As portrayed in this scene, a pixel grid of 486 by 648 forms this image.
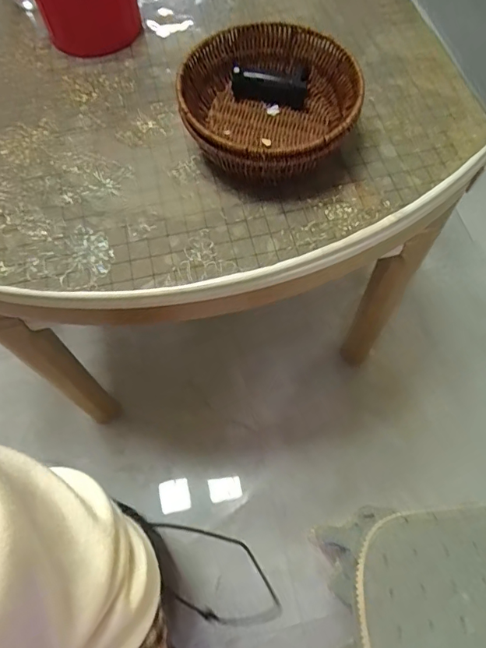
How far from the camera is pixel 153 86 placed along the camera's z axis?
71.0cm

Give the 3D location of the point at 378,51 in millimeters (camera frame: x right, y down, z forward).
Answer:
(214, -433, 747)

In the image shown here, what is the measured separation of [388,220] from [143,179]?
12.67 inches

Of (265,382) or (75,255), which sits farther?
(265,382)

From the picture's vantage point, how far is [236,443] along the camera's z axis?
128.6 cm

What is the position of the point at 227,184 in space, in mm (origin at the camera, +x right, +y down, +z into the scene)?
(-21, -183, 616)

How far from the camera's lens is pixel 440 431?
1251 millimetres

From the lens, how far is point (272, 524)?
3.611ft

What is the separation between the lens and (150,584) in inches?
10.51

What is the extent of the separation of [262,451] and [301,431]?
0.117 meters

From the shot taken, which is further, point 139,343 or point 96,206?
point 139,343

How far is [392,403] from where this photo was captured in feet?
4.259

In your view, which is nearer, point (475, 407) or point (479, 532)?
point (479, 532)

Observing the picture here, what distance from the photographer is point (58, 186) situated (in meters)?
0.615

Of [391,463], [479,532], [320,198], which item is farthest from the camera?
[391,463]

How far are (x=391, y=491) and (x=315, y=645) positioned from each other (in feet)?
1.279

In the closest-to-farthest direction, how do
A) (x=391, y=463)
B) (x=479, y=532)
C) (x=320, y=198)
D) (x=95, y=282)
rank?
(x=95, y=282), (x=320, y=198), (x=479, y=532), (x=391, y=463)

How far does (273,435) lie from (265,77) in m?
0.907

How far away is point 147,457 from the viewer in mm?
1248

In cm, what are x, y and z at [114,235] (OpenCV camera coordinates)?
(-15.8, -10.9, 58.1)

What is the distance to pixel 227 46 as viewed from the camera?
2.059 feet

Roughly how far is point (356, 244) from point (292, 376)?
0.785 meters

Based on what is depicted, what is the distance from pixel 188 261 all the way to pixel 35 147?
0.294 metres
